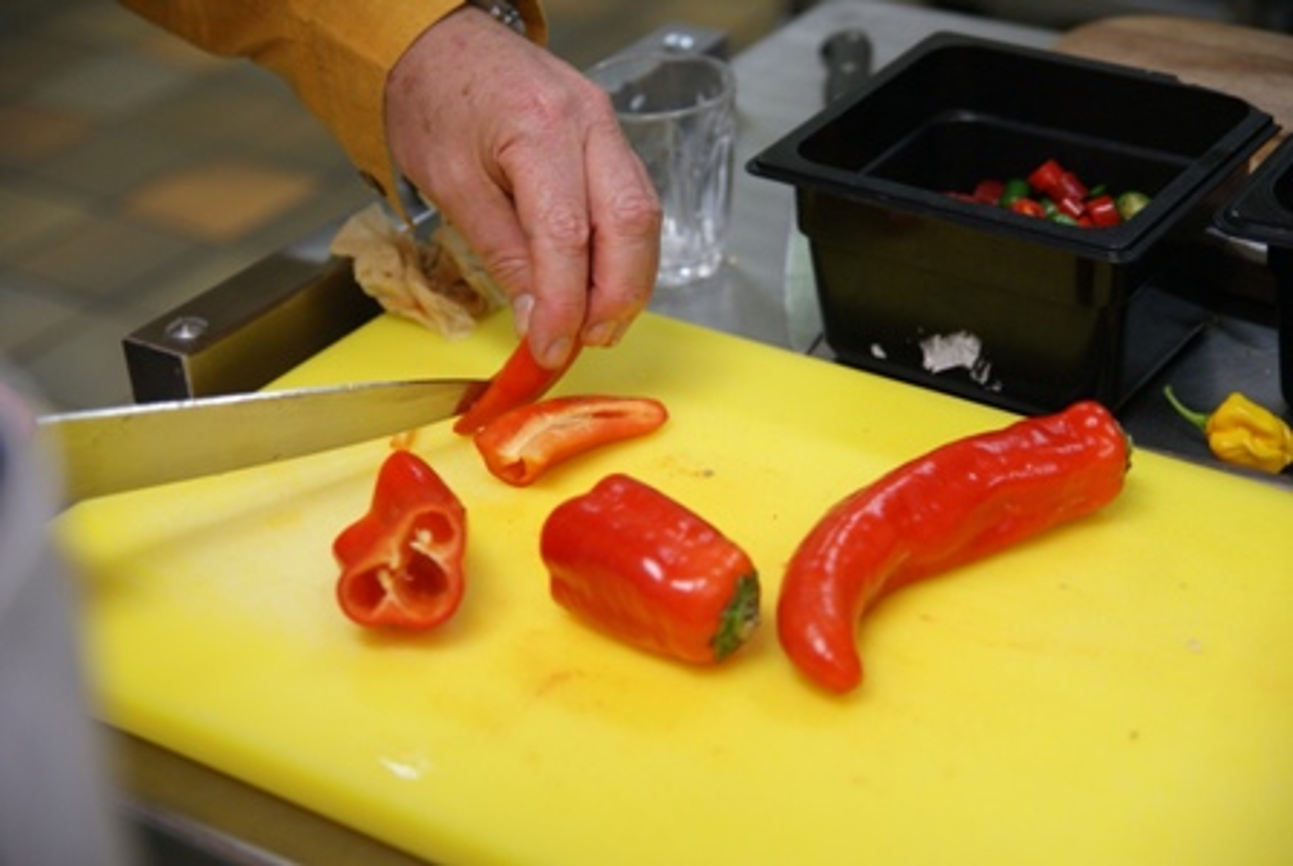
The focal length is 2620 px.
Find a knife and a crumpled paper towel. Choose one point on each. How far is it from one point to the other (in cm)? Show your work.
Knife: pixel (235, 431), depth ≈ 97.6 cm
Crumpled paper towel: pixel (419, 272), depth ≈ 109.2 cm
Gap in the image plane ≈ 8.8 cm
Depth gap = 109.2 - 97.6 = 11.6 cm
Straight-line distance = √(gap in the image plane² + depth gap²) = √(8.8² + 11.6²) = 14.6 cm
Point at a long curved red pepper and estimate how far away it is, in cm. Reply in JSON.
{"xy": [942, 526], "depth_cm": 93.4}
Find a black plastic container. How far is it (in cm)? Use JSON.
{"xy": [1002, 255], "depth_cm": 99.3}
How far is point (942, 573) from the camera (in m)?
0.945
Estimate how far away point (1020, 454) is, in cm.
95.8
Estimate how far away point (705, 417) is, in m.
1.029
